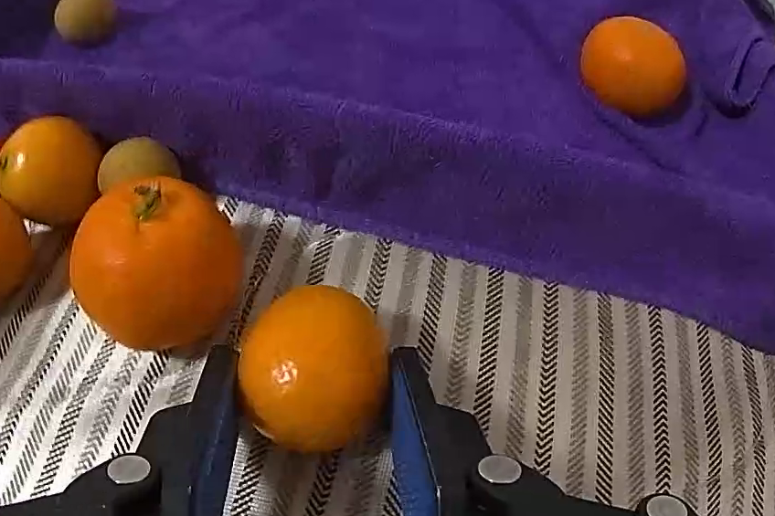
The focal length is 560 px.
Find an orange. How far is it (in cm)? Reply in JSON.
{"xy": [313, 368], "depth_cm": 10.3}
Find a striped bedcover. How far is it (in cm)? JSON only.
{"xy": [623, 421], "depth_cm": 11.5}
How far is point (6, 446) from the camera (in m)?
0.118
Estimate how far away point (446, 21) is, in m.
0.219
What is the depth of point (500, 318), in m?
0.136
